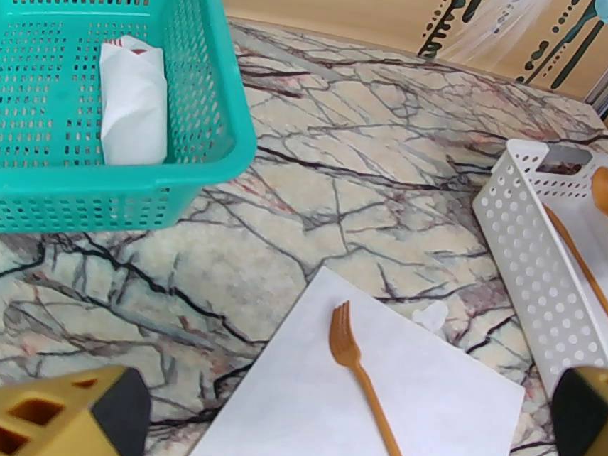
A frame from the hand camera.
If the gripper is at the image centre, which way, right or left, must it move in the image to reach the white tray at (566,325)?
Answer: right
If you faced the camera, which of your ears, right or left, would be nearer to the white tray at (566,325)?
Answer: left
